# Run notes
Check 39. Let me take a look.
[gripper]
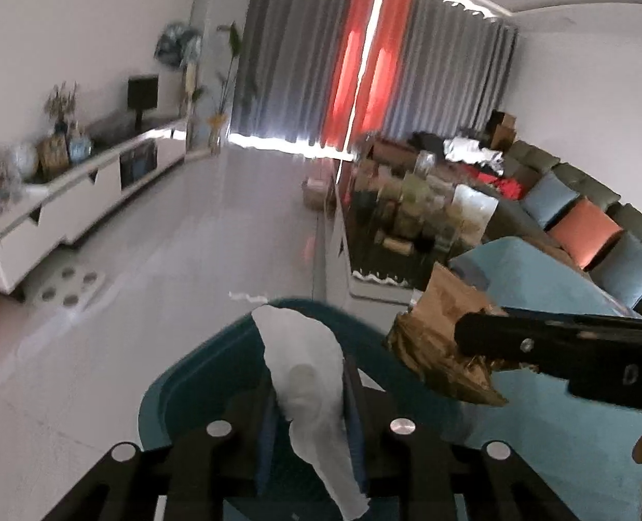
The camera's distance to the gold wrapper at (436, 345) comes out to 14.3 centimetres.
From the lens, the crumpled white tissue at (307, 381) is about 9.8 centimetres away.
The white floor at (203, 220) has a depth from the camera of 181.5 centimetres.
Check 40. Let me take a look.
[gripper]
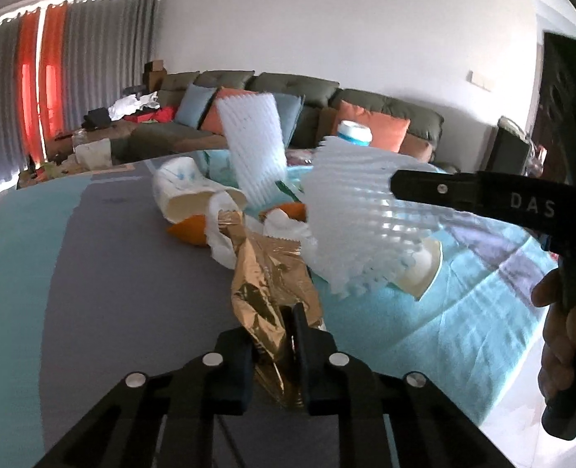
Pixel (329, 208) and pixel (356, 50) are 188.2 centimetres apart.
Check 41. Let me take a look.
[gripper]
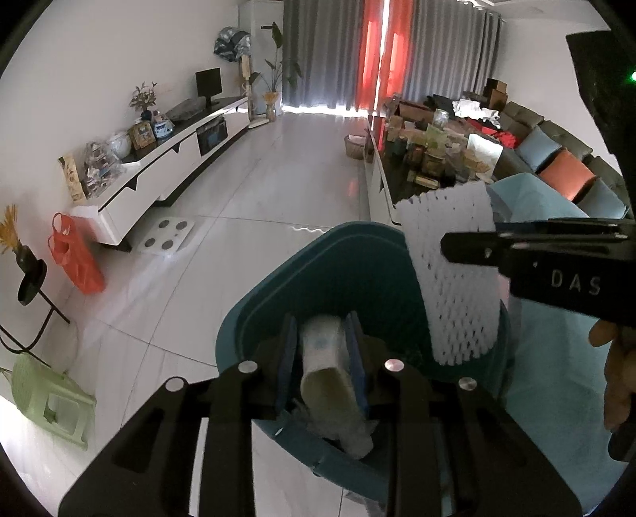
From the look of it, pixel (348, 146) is 198.3 centimetres from the camera.
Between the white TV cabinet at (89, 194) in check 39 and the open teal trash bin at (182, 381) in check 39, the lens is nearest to the open teal trash bin.
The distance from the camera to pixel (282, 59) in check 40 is 178.9 centimetres.
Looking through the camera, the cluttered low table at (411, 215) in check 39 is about 104.6 centimetres away.
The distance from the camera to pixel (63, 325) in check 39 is 91.7 centimetres.
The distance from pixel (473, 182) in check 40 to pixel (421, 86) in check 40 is 172.9 centimetres.
